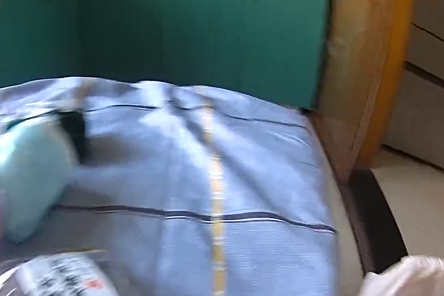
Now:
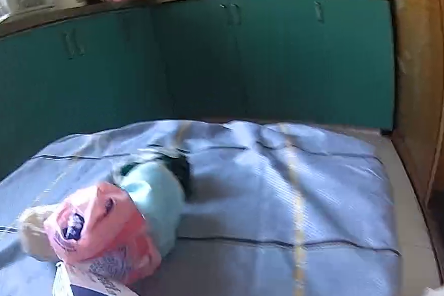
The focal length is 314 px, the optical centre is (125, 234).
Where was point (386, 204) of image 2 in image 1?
[318, 175]
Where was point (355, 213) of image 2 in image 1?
[283, 184]
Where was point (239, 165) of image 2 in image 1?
[146, 124]
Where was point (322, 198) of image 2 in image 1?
[244, 164]
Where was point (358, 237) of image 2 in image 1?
[287, 210]
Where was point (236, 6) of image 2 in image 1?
out of view
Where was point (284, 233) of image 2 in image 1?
[197, 203]
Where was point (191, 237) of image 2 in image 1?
[82, 206]
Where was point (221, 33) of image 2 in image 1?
[143, 1]
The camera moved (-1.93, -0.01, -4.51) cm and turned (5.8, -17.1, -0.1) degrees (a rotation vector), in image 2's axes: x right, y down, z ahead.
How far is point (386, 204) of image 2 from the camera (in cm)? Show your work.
Same point in image 1: (318, 175)
Lens distortion: too large to triangulate
Depth ≈ 22.0 cm
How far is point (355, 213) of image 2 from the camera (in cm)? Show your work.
Same point in image 1: (283, 184)
Lens distortion: too large to triangulate
Depth ≈ 22.5 cm
